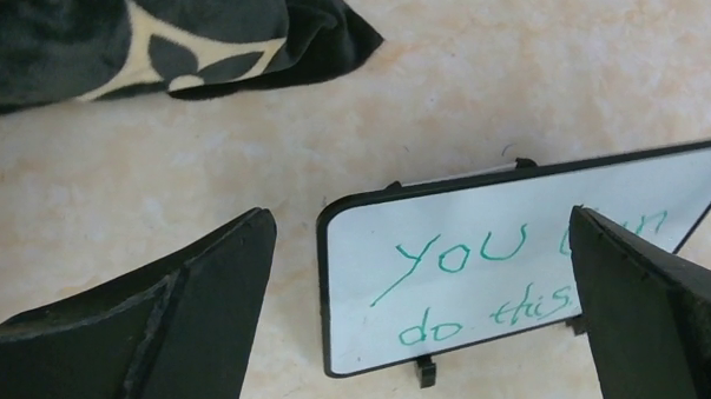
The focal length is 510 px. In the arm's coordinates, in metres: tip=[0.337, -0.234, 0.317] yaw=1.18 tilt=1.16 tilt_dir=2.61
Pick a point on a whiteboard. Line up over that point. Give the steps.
Whiteboard: pixel (445, 264)
Where the gripper would land: (341, 256)
Offset right in the picture ≈ 0.070 m
Offset up in the picture ≈ -0.002 m
Picture right, in the arm's axes = (cos(yaw), sin(yaw)) = (cos(1.18), sin(1.18)) = (0.381, 0.925)
Picture up, in the arm's axes = (-sin(yaw), cos(yaw)) = (-0.925, 0.381)
Move = offset right × picture right + offset up × picture up = 0.070 × (0.381, 0.925) + (-0.002) × (-0.925, 0.381) = (0.029, 0.064) m
New position = tip + move = (0.337, -0.234) + (0.029, 0.064) = (0.366, -0.170) m
Length of the move = √(0.029² + 0.064²) = 0.070 m
Lined up already (within 0.02 m)? 0.070 ≥ 0.02, so no
